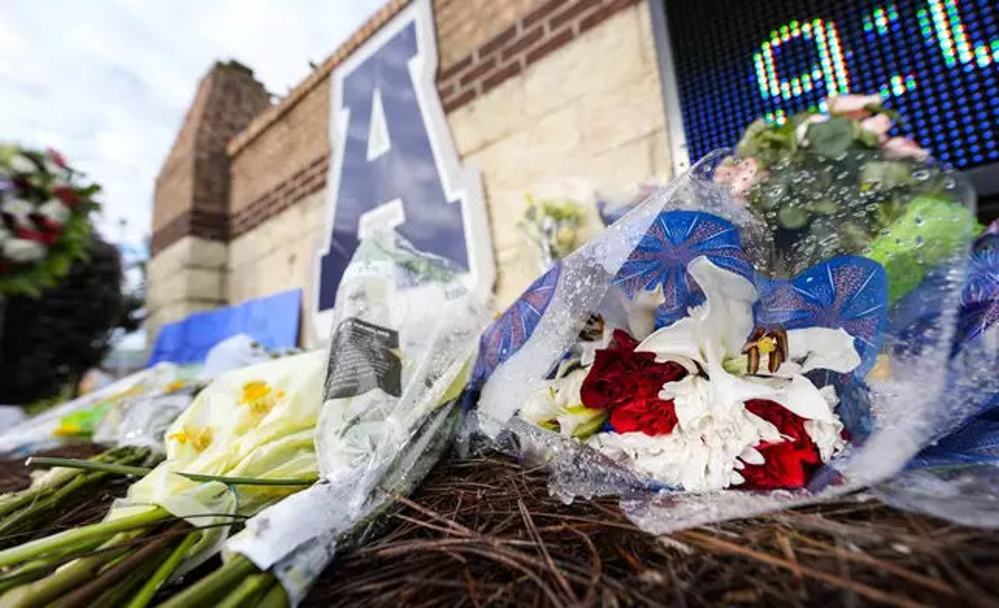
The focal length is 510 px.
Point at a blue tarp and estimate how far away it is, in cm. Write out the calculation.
Position in the image: (228, 324)
Edges: (152, 348), (300, 310)
Span in pixels = √((300 − 152)² + (348 − 310)²) = 153 px
Actual span ≈ 64.0 cm
Distance from the camera = focal length × actual span / span in pixels = 510 × 64.0 / 153 = 213.3 cm
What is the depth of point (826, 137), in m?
0.646
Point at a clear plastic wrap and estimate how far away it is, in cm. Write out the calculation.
Position in the image: (782, 286)
Edges: (480, 407), (964, 258)
Span in pixels = √((964 − 480)² + (407 − 258)²) = 506 px
Actual span ≈ 41.9 cm
Distance from the camera = focal length × actual span / span in pixels = 510 × 41.9 / 506 = 42.2 cm
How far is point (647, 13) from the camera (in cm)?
112.0
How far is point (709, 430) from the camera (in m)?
0.393
